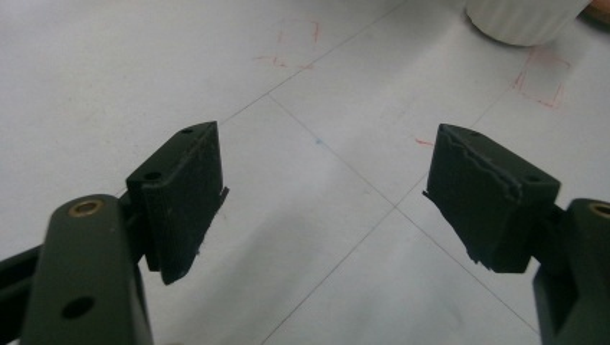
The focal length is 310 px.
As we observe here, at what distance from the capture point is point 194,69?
0.182 metres

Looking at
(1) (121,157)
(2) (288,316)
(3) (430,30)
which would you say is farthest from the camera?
(3) (430,30)

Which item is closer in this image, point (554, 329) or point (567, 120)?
point (554, 329)

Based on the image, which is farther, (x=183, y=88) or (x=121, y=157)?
(x=183, y=88)

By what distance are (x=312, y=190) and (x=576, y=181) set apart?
0.133 meters

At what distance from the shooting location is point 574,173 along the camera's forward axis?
15.8cm

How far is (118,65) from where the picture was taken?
0.181m

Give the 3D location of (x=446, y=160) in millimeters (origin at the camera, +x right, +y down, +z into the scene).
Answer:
(44, -4, 97)

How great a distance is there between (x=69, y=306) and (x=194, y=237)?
3.9 cm

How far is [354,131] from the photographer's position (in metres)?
0.166

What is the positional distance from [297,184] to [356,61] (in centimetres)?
9.1

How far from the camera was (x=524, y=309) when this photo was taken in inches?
5.01

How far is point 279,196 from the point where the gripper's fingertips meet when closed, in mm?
45

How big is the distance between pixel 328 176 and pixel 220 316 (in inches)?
3.04

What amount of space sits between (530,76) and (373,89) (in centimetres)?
9.9

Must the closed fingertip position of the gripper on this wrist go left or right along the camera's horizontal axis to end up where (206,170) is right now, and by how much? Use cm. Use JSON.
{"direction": "left", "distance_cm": 3.4}

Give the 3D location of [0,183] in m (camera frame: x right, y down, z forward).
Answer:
(-0.140, 0.005, 0.143)

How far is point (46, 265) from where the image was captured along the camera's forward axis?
5.7 cm

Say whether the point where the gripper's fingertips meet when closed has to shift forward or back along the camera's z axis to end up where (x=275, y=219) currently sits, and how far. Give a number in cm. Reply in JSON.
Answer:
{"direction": "forward", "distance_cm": 3.4}

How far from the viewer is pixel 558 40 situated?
204 millimetres

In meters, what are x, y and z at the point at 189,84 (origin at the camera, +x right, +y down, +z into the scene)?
(-0.066, -0.050, 0.177)

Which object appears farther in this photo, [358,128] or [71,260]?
[358,128]

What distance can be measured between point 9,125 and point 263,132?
0.422 feet

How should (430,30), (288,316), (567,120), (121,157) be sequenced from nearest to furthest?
(288,316) → (121,157) → (567,120) → (430,30)

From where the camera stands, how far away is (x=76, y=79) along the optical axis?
174 mm

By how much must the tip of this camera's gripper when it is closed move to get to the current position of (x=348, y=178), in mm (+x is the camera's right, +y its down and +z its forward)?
(17, 8, 45)

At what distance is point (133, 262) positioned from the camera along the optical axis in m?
0.063
